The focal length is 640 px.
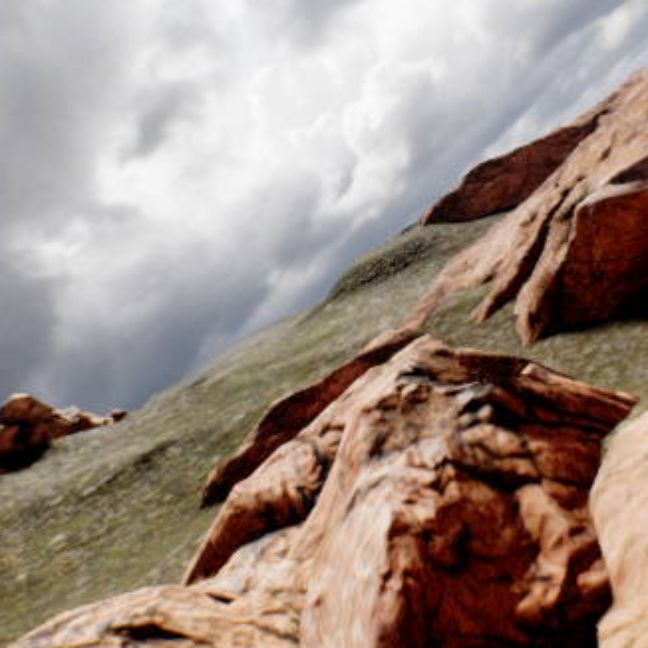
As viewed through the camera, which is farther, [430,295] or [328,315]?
[328,315]

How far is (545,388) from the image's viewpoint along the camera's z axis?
886 inches

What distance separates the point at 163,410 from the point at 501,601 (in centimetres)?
5663

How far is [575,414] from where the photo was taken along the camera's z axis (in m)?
21.9

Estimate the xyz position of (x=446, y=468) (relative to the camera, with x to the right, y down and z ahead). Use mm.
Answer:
(3606, 4038, 19170)

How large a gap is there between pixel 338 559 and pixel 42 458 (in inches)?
2141

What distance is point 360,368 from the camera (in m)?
43.4

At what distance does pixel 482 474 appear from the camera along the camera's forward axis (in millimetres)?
19033

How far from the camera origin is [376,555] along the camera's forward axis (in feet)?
55.1

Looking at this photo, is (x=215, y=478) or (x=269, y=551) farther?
(x=215, y=478)

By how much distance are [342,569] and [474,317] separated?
26416 millimetres

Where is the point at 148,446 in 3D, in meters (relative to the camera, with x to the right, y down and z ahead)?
(-14.49, 9.72, 56.08)

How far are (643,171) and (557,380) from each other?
15.0 m

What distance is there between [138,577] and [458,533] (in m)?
23.1

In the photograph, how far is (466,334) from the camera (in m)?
42.0

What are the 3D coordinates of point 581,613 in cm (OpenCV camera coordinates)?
(606, 660, 1579)

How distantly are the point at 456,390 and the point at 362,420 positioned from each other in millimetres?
3638

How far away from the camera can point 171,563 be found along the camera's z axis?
34.8 metres

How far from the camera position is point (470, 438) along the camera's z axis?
65.6ft

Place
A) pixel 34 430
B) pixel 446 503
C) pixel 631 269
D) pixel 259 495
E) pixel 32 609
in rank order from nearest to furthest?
pixel 446 503, pixel 259 495, pixel 631 269, pixel 32 609, pixel 34 430

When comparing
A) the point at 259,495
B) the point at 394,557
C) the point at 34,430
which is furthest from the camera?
the point at 34,430

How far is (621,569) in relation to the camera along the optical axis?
1558cm
